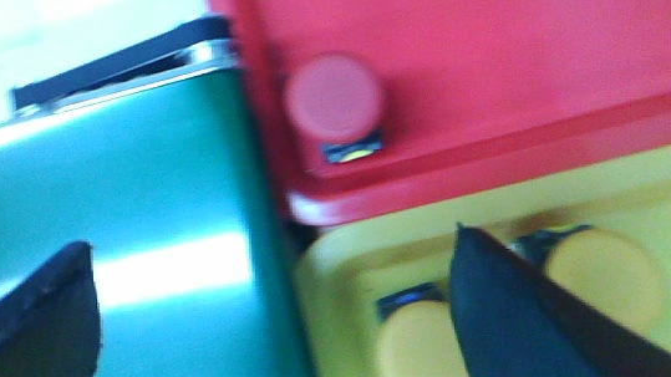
Query: With scissors working up from the picture's bottom, which of the red button @ 335,92 or the yellow button @ 420,360 do they reach first? Answer in JSON.
Result: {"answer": "the yellow button"}
Query: If the gripper ignored the item closer to the image's top edge, which of the yellow button @ 420,360 or the red button @ 335,92 would it pick? Answer in JSON.
Result: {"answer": "the yellow button"}
